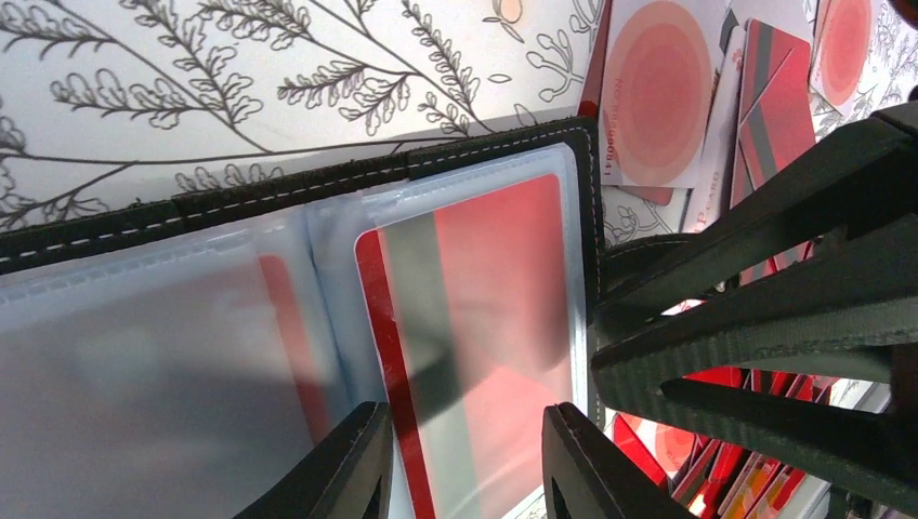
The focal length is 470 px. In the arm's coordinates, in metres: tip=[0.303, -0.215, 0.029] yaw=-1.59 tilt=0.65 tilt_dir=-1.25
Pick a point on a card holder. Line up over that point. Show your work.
Card holder: at (205, 283)
Going straight down, the gripper lands at: (444, 407)
Offset right in the image ≈ -0.042 m
Offset up in the image ≈ 0.035 m
Image right, in the arm's axes = (cos(yaw), sin(yaw)) = (cos(-1.59), sin(-1.59)) = (-0.019, -1.000)
Image up, in the arm's axes = (-sin(yaw), cos(yaw)) = (1.000, -0.019)
Move = offset right × image right + offset up × image up = -0.042 × (-0.019, -1.000) + 0.035 × (1.000, -0.019) = (0.036, 0.041) m
New position = tip + move = (0.303, -0.215) + (0.036, 0.041) = (0.339, -0.174) m
Distance to move = √(0.036² + 0.041²) = 0.055 m
Lined up already (within 0.02 m)? 0.055 ≥ 0.02, so no
